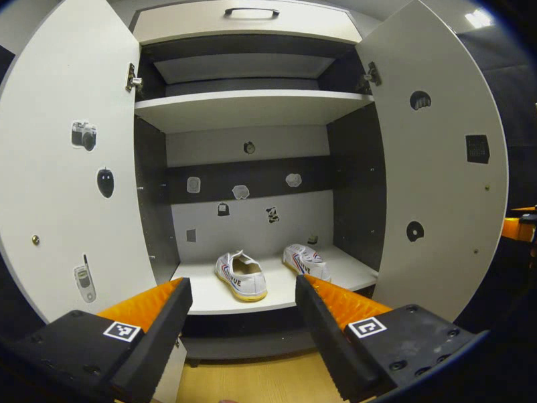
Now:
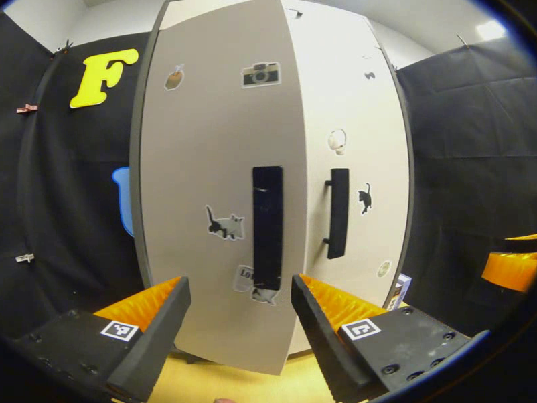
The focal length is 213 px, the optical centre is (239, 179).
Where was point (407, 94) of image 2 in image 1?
hidden
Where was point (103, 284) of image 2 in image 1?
hidden
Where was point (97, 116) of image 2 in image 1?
hidden
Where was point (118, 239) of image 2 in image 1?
hidden
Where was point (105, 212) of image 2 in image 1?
hidden
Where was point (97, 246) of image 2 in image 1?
hidden
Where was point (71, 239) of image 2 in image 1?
hidden
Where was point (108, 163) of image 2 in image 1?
hidden
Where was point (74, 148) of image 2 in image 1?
hidden
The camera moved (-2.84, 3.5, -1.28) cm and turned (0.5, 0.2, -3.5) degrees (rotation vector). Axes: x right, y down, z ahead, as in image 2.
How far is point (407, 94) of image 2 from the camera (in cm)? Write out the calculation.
Match in image 1: hidden, so can't triangulate
Depth by eye: about 92.0 cm
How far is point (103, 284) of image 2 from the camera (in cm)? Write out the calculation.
Match in image 1: hidden, so can't triangulate
Depth by eye: about 69.5 cm
